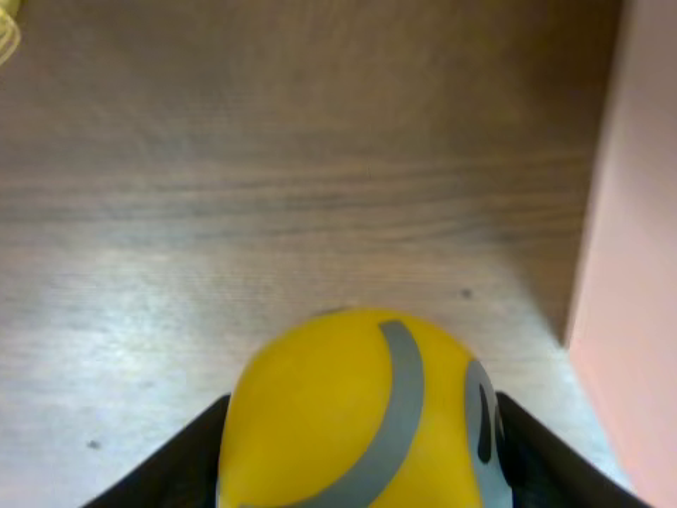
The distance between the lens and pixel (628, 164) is 15 centimeters.
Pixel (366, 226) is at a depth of 18 centimeters.
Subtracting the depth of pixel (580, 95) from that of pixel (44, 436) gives 12 centimeters.
